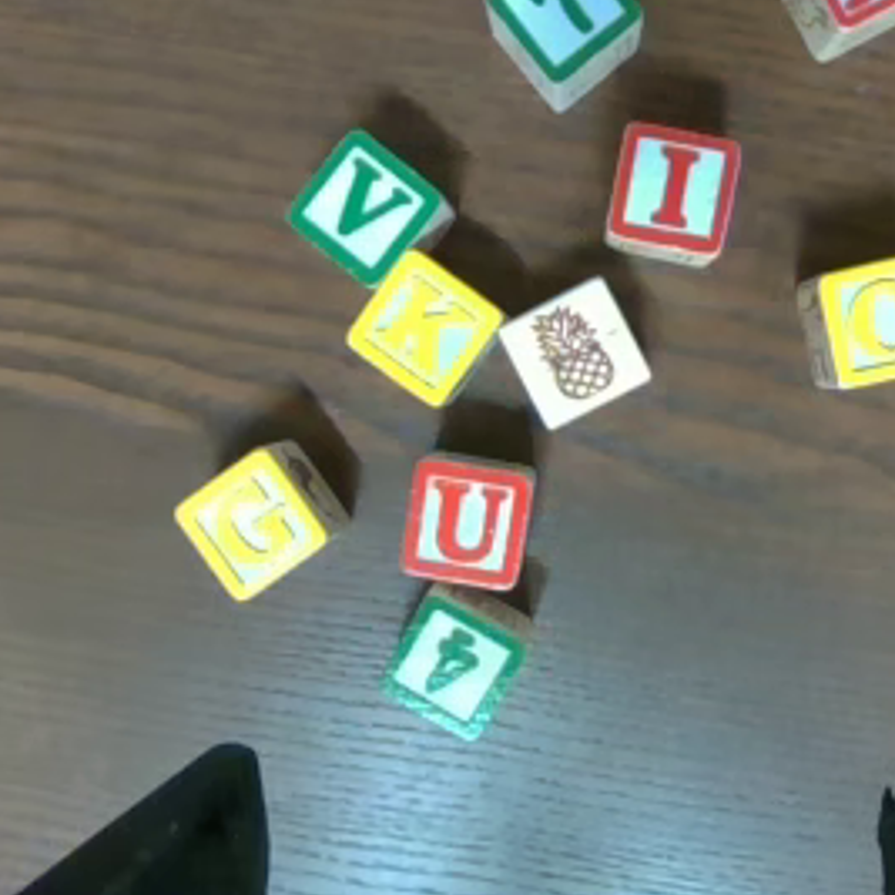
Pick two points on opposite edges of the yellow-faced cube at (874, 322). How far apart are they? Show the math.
Actual span ~ 3.0 cm
Edge pixels: (861, 265), (887, 379)
Span in the image = sqrt((887 - 861)**2 + (379 - 265)**2) = 117 px
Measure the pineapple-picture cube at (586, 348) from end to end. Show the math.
Actual span ~ 3.0 cm
Edge pixels: (524, 379), (629, 327)
Span in the image = sqrt((629 - 524)**2 + (379 - 327)**2) = 117 px
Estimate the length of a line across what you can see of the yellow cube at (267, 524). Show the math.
Actual span ~ 2.9 cm
Edge pixels: (229, 471), (295, 564)
Span in the image = sqrt((295 - 229)**2 + (564 - 471)**2) = 114 px
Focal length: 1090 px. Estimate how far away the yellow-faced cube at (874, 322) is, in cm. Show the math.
Depth = focal length * actual span / span in the image = 1090 * 3.0 / 117 = 27.9 cm
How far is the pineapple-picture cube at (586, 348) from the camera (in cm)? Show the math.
Depth = focal length * actual span / span in the image = 1090 * 3.0 / 117 = 27.9 cm
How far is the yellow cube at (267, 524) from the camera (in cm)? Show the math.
Depth = focal length * actual span / span in the image = 1090 * 2.9 / 114 = 27.7 cm
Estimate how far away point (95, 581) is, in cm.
31.4
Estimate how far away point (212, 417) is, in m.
0.311
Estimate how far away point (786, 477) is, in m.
0.310
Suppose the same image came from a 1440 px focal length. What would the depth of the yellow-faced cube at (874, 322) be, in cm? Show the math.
Depth = focal length * actual span / span in the image = 1440 * 3.0 / 117 = 36.9 cm
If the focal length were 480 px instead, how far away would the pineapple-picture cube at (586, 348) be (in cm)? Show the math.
Depth = focal length * actual span / span in the image = 480 * 3.0 / 117 = 12.3 cm
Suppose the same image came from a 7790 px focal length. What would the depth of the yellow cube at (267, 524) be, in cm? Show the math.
Depth = focal length * actual span / span in the image = 7790 * 2.9 / 114 = 198.2 cm
